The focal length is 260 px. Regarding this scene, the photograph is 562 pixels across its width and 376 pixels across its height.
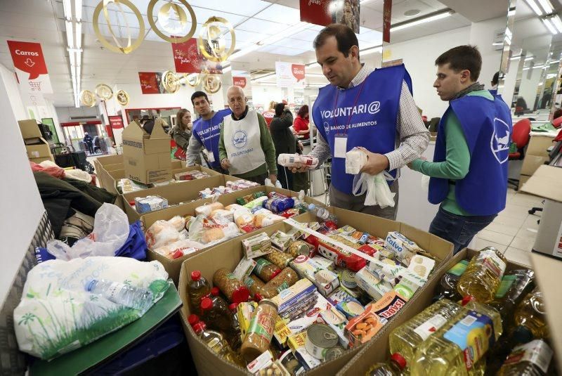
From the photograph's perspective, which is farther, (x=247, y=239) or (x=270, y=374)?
(x=247, y=239)

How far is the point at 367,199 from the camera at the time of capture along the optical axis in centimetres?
140

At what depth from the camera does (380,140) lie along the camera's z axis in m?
1.50

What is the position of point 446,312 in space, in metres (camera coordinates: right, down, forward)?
(0.49, 0.37, 0.77)

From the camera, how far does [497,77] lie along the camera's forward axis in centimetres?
373

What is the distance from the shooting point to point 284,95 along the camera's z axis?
13727 millimetres

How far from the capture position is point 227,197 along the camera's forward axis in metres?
2.04

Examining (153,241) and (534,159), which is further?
(534,159)

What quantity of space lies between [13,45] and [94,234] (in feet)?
21.1

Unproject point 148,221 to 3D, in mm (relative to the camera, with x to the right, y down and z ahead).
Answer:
(-844, 215, 1660)

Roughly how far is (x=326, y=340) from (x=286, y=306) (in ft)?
0.73

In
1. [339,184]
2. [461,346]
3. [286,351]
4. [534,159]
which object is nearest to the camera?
[461,346]

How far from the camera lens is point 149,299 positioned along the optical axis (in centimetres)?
84

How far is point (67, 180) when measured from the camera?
1.91 metres

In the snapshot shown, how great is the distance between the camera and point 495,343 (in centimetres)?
71

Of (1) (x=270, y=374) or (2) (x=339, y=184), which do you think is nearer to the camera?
(1) (x=270, y=374)

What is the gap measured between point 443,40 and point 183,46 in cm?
806

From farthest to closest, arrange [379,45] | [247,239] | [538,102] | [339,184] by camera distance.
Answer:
[379,45], [538,102], [339,184], [247,239]

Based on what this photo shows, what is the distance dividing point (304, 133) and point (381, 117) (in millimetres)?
4481

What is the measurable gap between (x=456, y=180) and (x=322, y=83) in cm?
1866

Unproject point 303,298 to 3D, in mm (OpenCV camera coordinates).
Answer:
(91, 439, 1037)

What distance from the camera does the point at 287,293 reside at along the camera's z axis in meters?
1.04

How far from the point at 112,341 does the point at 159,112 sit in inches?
636
